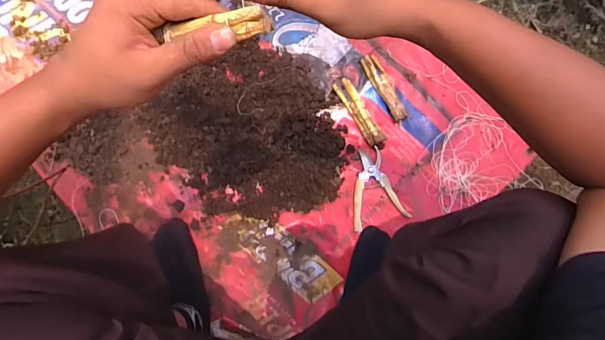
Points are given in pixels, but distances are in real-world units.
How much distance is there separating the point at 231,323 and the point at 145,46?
0.570m

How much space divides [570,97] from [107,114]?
0.757m

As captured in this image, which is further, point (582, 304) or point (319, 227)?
point (319, 227)

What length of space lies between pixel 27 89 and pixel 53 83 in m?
0.018

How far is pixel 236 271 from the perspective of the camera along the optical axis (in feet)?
2.372

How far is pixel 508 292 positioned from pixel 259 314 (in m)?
0.505

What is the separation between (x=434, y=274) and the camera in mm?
339

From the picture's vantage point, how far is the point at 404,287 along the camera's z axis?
0.372 metres

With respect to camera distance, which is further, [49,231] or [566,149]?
[49,231]

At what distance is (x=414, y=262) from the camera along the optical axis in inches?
14.34

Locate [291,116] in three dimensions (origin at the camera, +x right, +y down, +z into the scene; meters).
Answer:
(-0.021, -0.104, 0.739)

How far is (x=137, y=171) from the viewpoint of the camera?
74.2 cm

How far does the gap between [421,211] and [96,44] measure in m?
0.627

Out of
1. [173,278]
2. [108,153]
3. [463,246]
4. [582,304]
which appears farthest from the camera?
[108,153]

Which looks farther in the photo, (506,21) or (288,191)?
(288,191)

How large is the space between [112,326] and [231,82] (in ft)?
1.753

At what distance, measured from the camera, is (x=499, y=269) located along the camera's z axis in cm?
31.1

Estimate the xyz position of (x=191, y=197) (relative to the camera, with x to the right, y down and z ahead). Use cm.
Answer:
(-21.6, 5.3, 73.6)

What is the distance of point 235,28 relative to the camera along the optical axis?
0.843 ft

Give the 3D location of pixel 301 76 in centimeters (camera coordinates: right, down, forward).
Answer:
(-0.3, -18.9, 76.8)

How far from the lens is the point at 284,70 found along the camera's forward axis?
765 mm

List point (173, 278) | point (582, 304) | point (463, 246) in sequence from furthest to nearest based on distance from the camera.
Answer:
1. point (173, 278)
2. point (463, 246)
3. point (582, 304)

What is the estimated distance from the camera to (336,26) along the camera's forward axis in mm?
281
